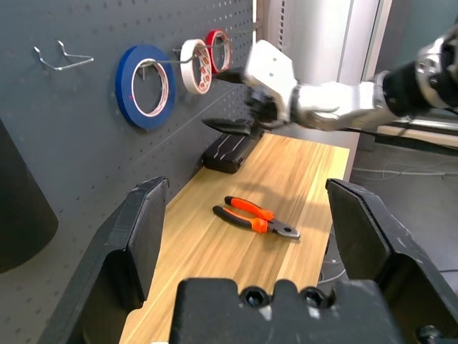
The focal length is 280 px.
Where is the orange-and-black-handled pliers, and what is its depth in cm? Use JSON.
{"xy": [265, 222], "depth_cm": 46.1}
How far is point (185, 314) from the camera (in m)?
0.056
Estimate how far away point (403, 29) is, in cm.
130.4
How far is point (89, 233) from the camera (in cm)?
37.4
